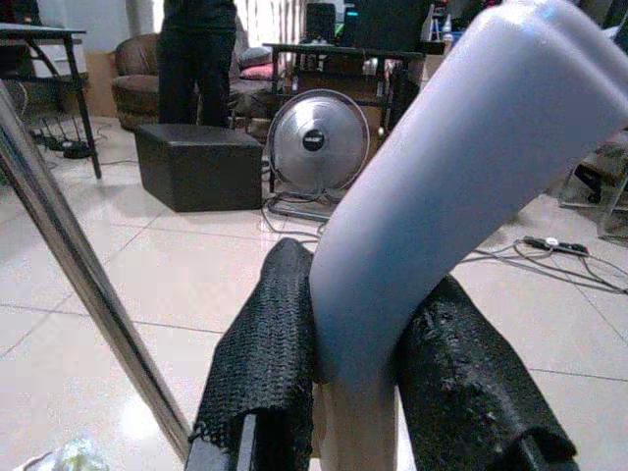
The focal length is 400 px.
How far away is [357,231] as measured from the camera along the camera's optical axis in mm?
68

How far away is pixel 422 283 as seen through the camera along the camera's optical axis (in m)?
0.066

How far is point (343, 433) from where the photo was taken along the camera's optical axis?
87 mm

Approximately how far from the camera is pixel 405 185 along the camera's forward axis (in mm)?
64

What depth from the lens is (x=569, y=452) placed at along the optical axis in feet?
0.195

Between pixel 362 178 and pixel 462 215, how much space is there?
0.79 inches

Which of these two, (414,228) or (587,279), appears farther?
(587,279)

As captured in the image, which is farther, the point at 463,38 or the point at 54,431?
the point at 54,431

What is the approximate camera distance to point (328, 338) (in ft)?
0.239

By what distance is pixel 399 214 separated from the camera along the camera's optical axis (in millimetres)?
64

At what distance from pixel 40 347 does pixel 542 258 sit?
1.517 metres

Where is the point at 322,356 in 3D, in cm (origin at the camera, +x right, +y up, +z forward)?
(0.1, -2.3, 7.6)

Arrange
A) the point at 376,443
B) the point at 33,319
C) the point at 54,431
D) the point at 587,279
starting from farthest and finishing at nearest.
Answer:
the point at 587,279 > the point at 33,319 > the point at 54,431 > the point at 376,443

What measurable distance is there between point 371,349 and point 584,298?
1.388 m

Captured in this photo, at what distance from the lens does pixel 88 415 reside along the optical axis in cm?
75.7

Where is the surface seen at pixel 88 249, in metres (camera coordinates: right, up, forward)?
(-0.097, -0.007, 0.170)

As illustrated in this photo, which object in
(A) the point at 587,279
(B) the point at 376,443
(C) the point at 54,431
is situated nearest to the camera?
(B) the point at 376,443

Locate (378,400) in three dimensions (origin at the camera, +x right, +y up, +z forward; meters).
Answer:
(0.013, -0.034, 0.081)

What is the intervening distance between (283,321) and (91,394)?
91.4 cm

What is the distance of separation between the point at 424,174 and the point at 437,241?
0.036 feet

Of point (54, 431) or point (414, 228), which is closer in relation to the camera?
point (414, 228)

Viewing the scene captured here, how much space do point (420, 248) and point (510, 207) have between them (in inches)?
0.62

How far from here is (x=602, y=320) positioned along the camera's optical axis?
1108mm
